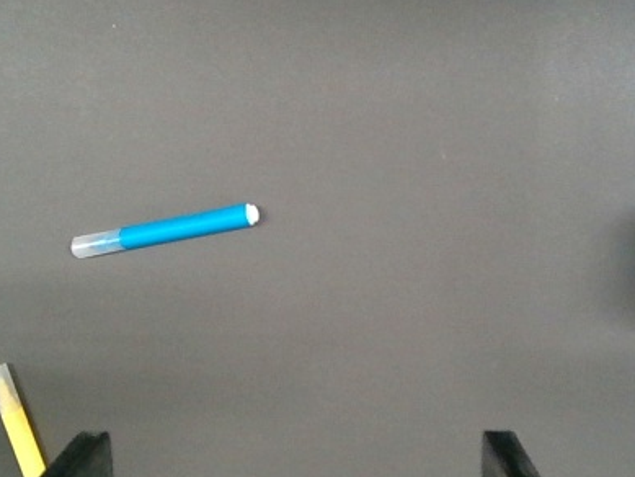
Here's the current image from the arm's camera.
Quick one: depth of the surface at column 297, row 177? Answer in a sentence.
Answer: The camera's distance to the surface at column 297, row 177 comes out to 44.3 centimeters.
What's the range from the camera to the surface at column 417, row 209? Answer in a sentence.
Answer: The distance from the camera to the surface at column 417, row 209 is 44.6 centimeters.
Determine whether the surface at column 142, row 368 is located at a distance greater than 80 centimeters from the camera. Yes or no?
Answer: no
